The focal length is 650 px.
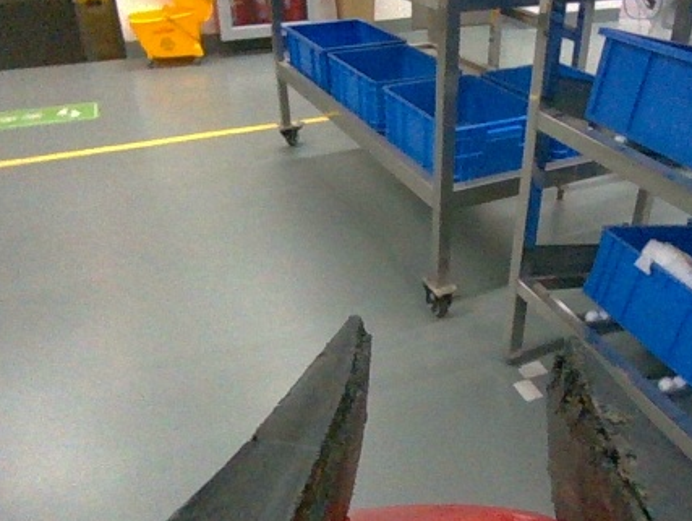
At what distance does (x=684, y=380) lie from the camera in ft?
3.880

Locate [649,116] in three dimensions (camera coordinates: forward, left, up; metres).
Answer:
(1.078, -0.525, 0.251)

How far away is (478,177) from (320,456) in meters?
1.670

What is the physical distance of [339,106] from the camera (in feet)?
7.259

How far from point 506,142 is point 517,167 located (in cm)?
10.1

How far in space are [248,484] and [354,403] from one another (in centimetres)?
2.2

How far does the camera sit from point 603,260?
53.46 inches

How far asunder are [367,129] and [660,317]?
3.610ft

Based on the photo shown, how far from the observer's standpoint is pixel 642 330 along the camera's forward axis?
126.8 cm

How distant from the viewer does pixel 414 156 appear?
1811mm

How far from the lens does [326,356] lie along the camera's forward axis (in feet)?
0.315

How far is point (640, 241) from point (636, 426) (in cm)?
145.3

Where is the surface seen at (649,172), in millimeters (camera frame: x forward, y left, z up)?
(1021, -496, 144)

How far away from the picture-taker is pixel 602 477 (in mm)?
73

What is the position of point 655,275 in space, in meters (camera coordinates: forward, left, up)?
(1.227, -0.609, -0.030)

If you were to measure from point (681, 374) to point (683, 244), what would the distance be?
15.73 inches

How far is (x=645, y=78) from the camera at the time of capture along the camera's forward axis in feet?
3.545

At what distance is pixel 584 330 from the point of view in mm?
1319
